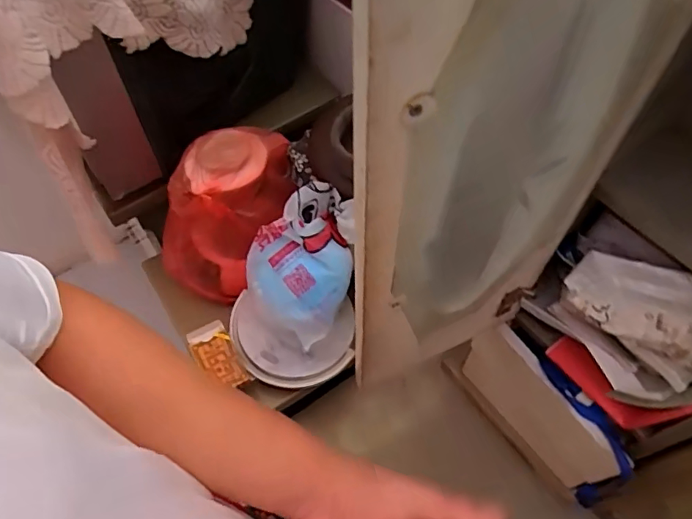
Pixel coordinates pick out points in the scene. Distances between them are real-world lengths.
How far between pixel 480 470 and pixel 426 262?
0.58 metres

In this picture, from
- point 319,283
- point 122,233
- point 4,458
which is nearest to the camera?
point 4,458

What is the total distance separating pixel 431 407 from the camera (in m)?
0.88

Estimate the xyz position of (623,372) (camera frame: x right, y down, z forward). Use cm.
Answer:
(29.2, 11.9, 55.2)

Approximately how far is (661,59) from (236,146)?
1.518ft

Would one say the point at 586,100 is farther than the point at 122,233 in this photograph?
No

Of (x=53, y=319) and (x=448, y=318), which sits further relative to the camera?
(x=448, y=318)

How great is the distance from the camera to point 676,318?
497mm

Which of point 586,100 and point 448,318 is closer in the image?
point 586,100

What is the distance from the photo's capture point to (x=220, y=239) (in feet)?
2.30

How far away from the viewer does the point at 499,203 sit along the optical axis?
1.213ft

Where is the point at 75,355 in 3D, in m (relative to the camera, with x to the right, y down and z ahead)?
(-0.182, 0.065, 0.323)

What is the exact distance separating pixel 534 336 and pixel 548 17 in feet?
1.50

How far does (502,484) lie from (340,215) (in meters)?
0.53

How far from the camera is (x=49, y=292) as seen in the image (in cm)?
31.1

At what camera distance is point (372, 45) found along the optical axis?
211 millimetres

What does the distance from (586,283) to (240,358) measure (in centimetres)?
44.6

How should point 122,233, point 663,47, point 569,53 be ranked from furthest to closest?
point 122,233 → point 663,47 → point 569,53

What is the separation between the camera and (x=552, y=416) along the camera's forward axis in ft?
2.49

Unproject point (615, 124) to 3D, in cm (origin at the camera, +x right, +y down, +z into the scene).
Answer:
(18.8, -9.4, 36.6)

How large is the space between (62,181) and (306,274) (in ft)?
1.16

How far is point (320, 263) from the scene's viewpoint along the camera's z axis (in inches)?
24.13

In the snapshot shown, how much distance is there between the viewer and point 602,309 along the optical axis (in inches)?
20.49
